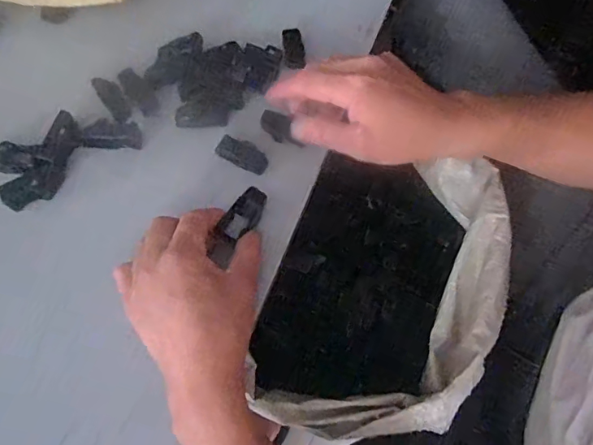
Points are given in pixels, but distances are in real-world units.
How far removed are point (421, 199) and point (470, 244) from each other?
0.075 meters

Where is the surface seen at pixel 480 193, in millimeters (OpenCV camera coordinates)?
(185, -29, 484)

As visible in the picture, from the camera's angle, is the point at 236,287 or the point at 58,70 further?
the point at 58,70

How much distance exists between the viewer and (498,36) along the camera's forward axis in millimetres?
505

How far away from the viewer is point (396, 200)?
1.659ft

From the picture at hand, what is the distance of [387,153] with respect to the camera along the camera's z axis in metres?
0.384

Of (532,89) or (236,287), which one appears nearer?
(236,287)

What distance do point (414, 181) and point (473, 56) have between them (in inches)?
5.82

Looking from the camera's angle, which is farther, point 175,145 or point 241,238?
point 175,145

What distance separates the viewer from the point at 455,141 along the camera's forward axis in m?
0.389

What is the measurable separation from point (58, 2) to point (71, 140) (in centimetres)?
14.1

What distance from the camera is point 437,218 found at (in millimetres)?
504

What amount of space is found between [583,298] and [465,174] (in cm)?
15.6

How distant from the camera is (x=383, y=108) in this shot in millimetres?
362

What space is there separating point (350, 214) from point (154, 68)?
231 millimetres

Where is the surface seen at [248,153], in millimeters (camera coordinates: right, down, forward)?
(-41, -60, 418)

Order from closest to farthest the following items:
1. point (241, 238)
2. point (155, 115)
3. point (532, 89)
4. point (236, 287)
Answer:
point (236, 287), point (241, 238), point (155, 115), point (532, 89)

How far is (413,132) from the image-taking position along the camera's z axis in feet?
1.229

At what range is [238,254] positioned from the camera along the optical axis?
36.7 centimetres

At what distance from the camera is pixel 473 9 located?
0.507m

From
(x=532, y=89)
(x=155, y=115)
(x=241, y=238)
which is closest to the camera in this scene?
(x=241, y=238)

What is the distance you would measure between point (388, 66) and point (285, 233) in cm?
16.1

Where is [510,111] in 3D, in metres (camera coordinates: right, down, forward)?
(0.178, -0.092, 0.400)
